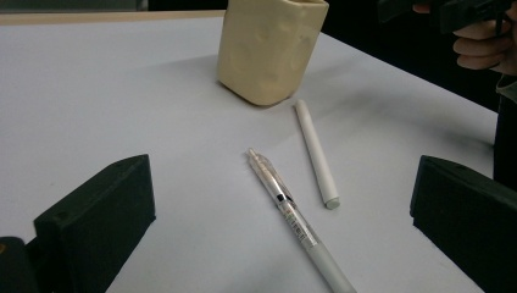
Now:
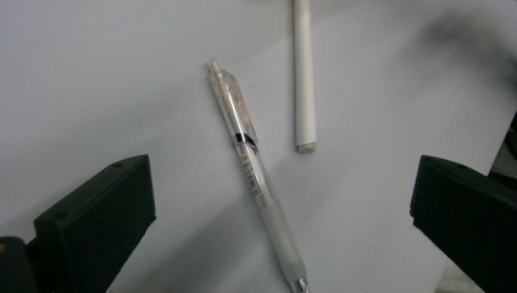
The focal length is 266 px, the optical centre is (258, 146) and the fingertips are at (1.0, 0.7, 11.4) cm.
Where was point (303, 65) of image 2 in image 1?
[314, 146]
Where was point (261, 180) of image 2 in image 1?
[304, 227]
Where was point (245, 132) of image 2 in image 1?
[284, 193]
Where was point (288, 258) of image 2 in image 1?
[341, 287]
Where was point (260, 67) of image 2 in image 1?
[283, 152]
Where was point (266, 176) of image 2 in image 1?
[307, 224]
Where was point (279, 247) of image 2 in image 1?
[330, 277]
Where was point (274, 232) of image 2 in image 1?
[323, 265]
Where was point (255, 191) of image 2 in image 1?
[301, 235]
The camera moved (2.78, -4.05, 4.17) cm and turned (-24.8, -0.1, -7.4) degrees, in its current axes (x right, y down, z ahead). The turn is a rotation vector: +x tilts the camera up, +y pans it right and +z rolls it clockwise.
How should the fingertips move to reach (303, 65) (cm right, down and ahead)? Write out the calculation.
Same point in image 1: (314, 146)
Lens distortion: small
With the camera's turn undone = (314, 146) rotated by (24.8, 0.1, 7.4) degrees = (327, 32)
Shift in y = 32 − 65 = -33 px
Pixels from centre = 32 − 146 = -114 px
Depth = (focal length × move down − pixels from centre × move ahead) / shift = (266 × (-4.05) − (-114) × 4.17) / (-33) = (-1077.3 − (-475.38)) / (-33) = -601.92 / (-33) = 18.2 cm
Right of the camera = (x − centre x) × depth / focal length = (303 − 258) × 18.2 / 266 = 3.1 cm
Down from the camera = (y − centre y) × depth / focal length = (65 − 146) × 18.2 / 266 = -5.5 cm
Offset = (right, down, depth) − fingertips = (3.1, -5.5, 18.2) − (1.0, 0.7, 11.4) = (2.1, -6.2, 6.8) cm
Between the fingers? no
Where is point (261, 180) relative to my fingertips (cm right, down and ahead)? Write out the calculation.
Same point in image 1: (304, 227)
Lens distortion: small
With the camera's turn undone = (304, 227) rotated by (24.8, 0.1, 7.4) degrees = (300, 115)
Shift in y = 115 − 180 = -65 px
Pixels from centre = 115 − 146 = -31 px
Depth = (focal length × move down − pixels from centre × move ahead) / shift = (266 × (-4.05) − (-31) × 4.17) / (-65) = (-1077.3 − (-129.27)) / (-65) = -948.03 / (-65) = 14.6 cm
Right of the camera = (x − centre x) × depth / focal length = (261 − 258) × 14.6 / 266 = 0.2 cm
Down from the camera = (y − centre y) × depth / focal length = (180 − 146) × 14.6 / 266 = 1.9 cm
Offset = (right, down, depth) − fingertips = (0.2, 1.9, 14.6) − (1.0, 0.7, 11.4) = (-0.8, 1.2, 3.2) cm
Between the fingers? no
